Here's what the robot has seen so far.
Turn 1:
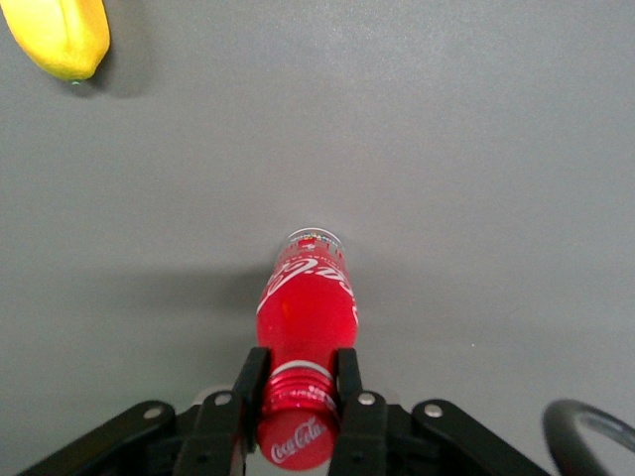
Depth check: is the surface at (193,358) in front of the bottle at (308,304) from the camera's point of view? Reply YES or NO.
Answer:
NO
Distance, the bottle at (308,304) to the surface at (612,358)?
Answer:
31.9 centimeters
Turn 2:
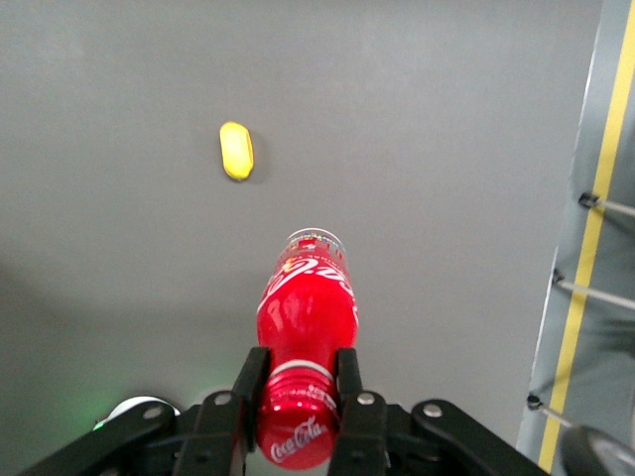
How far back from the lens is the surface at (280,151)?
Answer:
60.2 centimeters
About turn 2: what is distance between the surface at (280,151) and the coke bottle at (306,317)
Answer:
48.5 centimeters
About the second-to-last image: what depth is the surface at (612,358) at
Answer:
32.8 centimeters
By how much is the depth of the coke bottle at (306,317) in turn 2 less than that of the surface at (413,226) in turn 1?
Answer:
14.0 centimeters
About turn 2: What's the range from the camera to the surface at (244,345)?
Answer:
65.8 centimeters
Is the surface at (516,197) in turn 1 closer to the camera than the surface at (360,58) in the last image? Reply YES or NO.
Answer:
YES
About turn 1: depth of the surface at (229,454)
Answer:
8.6 centimeters
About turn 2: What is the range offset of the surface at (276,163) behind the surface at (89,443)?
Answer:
51.5 centimeters
